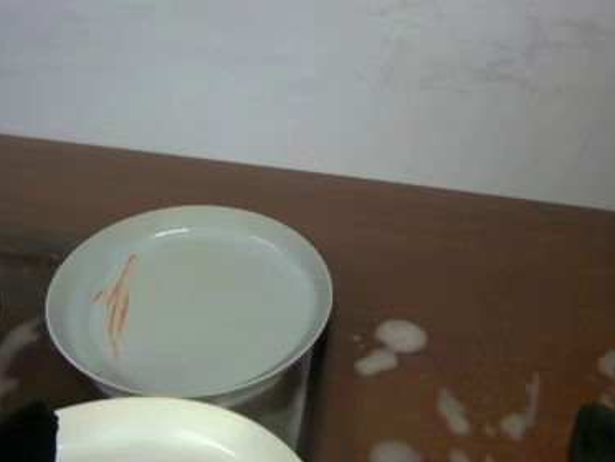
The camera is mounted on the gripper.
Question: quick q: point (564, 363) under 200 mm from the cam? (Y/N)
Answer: N

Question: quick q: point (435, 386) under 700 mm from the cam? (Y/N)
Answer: Y

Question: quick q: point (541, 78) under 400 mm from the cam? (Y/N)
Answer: N

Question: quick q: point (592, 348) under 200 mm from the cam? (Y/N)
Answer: N

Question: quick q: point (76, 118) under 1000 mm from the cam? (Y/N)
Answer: Y

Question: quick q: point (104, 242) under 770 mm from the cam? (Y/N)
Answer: Y

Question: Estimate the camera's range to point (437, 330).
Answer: 396 mm

